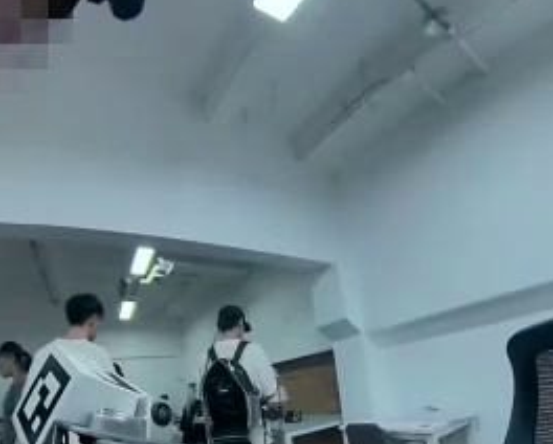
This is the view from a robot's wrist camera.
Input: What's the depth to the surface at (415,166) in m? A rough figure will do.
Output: Its depth is about 2.3 metres.
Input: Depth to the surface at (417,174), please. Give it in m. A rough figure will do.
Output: 2.2 metres.
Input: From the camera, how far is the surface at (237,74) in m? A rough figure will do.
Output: I'd estimate 2.2 metres.
